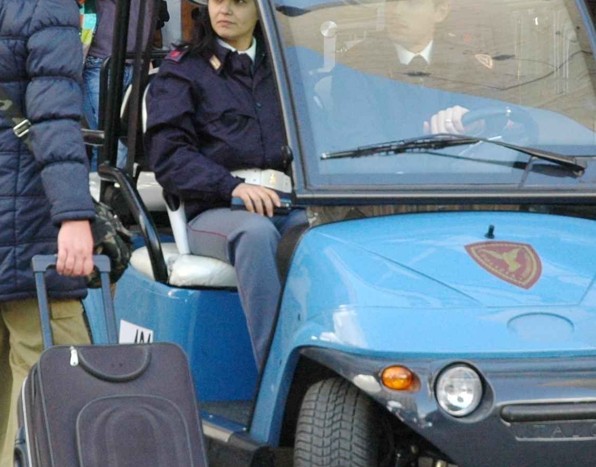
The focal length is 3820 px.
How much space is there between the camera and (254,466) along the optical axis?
32.0ft

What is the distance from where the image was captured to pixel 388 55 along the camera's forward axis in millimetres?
10524

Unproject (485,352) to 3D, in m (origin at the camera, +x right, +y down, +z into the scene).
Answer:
(0.45, 0.28, 9.08)

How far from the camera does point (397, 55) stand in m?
10.5

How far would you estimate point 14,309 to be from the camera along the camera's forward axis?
981cm

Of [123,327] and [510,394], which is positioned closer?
[510,394]

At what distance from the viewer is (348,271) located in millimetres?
9480

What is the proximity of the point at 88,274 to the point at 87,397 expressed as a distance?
2.16 ft

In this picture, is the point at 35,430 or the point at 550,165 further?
the point at 550,165

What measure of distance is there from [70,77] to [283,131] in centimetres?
141

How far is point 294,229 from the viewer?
1013cm

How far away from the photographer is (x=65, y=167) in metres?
9.27

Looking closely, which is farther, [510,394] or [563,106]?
[563,106]

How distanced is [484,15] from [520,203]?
2.43 feet

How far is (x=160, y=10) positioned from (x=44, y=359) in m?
3.52

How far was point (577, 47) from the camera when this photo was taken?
10718mm

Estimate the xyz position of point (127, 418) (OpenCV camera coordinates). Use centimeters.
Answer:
(-38, 42, 861)

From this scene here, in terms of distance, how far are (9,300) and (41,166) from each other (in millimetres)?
481

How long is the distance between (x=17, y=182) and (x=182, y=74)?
152 cm

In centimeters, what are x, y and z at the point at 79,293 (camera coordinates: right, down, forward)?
(-56, 15, 972)

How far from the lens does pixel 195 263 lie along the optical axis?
1076 centimetres
